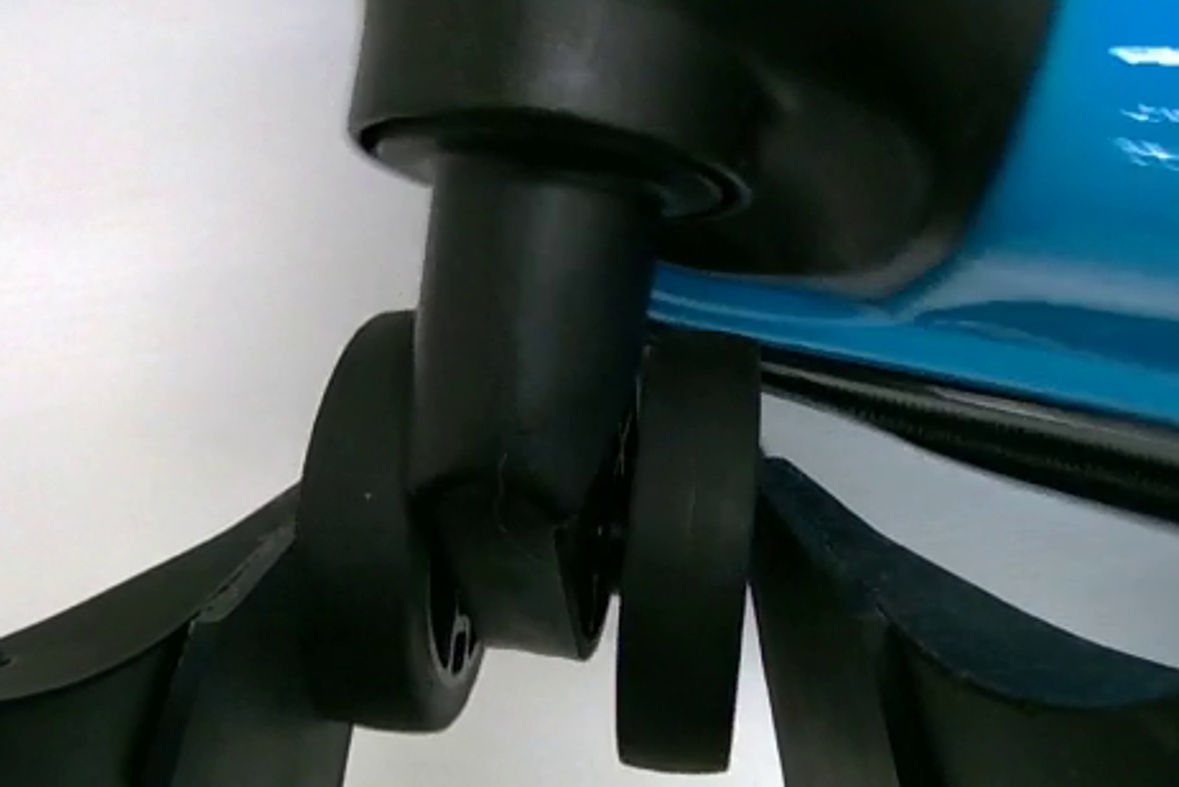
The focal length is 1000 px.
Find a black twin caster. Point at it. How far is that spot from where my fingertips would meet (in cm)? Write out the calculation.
Where the fingertips would meet: at (566, 474), depth ≈ 14.9 cm
Black twin caster: at (688, 556), depth ≈ 10.9 cm
Forward = object depth − fingertip depth = 10.9 − 14.9 = -4.0 cm
Right of the fingertips ≈ 1.5 cm
Down from the fingertips ≈ 0.5 cm
Straight-line distance = √(forward² + right² + down²) = √((-4.0)² + 1.5² + 0.5²) = 4.3 cm
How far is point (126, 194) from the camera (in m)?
0.315
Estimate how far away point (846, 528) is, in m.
0.110
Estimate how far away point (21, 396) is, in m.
0.312
